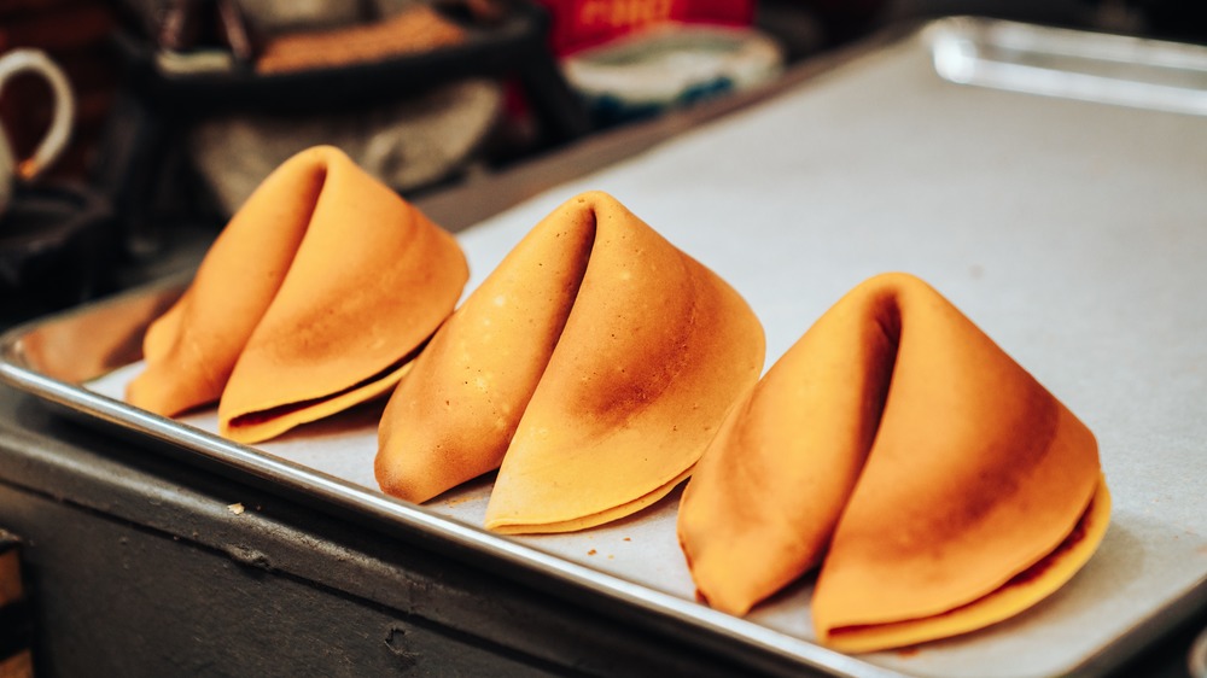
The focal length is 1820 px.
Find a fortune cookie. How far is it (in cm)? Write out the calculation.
Pixel: (896, 477)
Opposite edges: (682, 498), (1098, 462)
Span in pixels = sqrt((1098 - 682)**2 + (498 - 462)**2) = 418 px
Actual span ~ 10.0 cm
Depth = focal length * actual span / span in pixels = 1820 * 10.0 / 418 = 43.5 cm
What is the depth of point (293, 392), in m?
0.523
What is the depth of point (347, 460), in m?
0.517
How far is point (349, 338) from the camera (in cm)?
53.3
